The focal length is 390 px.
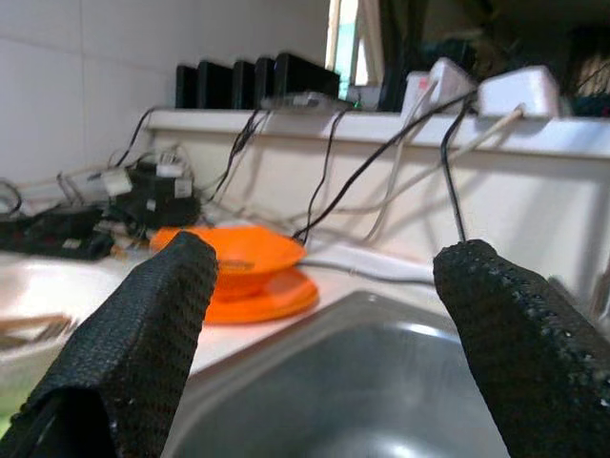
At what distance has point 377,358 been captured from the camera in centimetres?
42.8

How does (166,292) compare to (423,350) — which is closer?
(166,292)

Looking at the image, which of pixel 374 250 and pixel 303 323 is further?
pixel 374 250

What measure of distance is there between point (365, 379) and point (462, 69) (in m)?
0.41

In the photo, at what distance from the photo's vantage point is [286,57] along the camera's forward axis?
0.67 m

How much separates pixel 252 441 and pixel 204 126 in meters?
0.59

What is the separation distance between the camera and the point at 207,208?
78.2cm

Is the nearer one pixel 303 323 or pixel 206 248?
pixel 206 248

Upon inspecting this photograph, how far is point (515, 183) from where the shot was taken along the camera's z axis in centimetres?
45.3

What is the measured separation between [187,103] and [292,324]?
0.64m

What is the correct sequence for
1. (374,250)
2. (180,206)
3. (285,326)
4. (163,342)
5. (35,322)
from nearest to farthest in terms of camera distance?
(163,342) → (35,322) → (285,326) → (374,250) → (180,206)

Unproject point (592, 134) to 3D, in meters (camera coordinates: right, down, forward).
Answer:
(0.289, -0.092, 0.381)

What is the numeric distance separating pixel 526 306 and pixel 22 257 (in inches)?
25.91

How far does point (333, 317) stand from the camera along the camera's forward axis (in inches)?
17.16

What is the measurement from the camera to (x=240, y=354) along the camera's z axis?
0.35m

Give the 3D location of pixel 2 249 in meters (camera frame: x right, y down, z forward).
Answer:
(-0.434, 0.033, 0.552)

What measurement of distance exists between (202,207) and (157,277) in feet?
2.40

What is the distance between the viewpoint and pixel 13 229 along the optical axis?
574 millimetres

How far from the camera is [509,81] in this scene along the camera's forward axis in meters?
0.40

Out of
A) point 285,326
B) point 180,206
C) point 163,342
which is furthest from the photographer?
point 180,206

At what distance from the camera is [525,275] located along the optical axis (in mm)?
75

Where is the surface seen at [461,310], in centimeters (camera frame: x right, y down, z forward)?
(3.6, 1.9, 8.8)

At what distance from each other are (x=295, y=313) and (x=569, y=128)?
1.144 feet
